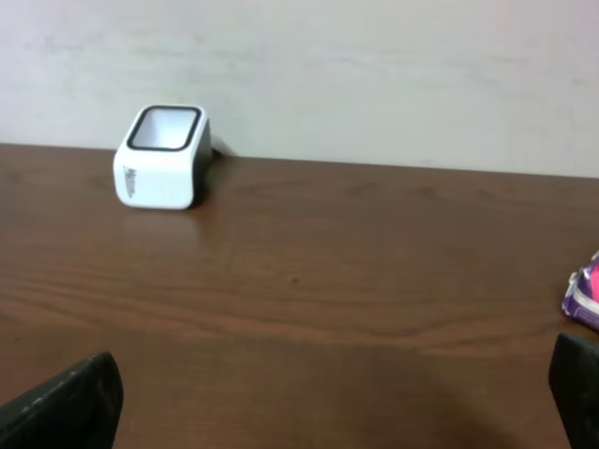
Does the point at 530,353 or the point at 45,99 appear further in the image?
the point at 45,99

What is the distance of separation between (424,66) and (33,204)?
49.6cm

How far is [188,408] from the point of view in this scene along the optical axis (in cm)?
27.5

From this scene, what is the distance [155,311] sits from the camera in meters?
0.35

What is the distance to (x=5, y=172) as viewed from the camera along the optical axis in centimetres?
57.3

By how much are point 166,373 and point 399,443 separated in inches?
6.39

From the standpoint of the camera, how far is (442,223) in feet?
1.56

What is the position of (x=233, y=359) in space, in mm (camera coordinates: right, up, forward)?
(-47, -97, 311)

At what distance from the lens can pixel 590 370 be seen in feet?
0.25

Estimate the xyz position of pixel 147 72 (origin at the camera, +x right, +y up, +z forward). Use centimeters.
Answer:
(-19.9, 20.0, 57.4)

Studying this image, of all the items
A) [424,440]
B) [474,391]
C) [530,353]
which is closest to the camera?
[424,440]

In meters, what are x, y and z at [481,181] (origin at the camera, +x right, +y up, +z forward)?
(0.250, 0.058, 0.569)

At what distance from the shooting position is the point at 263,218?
1.576 feet

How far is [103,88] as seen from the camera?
0.59 m

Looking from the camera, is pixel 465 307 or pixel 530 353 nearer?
pixel 530 353

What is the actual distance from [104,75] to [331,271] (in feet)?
1.38

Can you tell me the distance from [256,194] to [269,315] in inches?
8.35

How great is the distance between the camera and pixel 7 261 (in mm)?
409

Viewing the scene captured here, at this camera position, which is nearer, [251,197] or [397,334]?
[397,334]

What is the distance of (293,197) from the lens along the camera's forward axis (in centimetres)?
52.5

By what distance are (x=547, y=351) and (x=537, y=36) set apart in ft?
1.26

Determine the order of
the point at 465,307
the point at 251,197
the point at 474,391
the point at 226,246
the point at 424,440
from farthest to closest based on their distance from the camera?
the point at 251,197, the point at 226,246, the point at 465,307, the point at 474,391, the point at 424,440

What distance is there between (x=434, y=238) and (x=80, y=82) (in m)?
0.51
